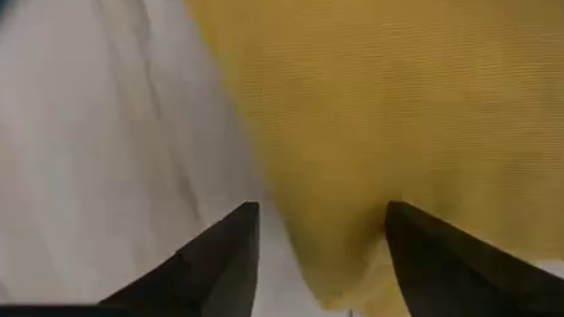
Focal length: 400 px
how far away is the surface at (75, 54) from the camera in this shot
Answer in millimeters. No need to be exact.
Answer:
100 millimeters.
how far away is the surface at (427, 144) from the camera in this shot
Answer in millimeters. No need to be exact.
Answer:
107 millimeters.
how far away is the surface at (148, 16) from the camera in this shot
Answer in millimeters. No need to be exact.
Answer:
98 millimeters.
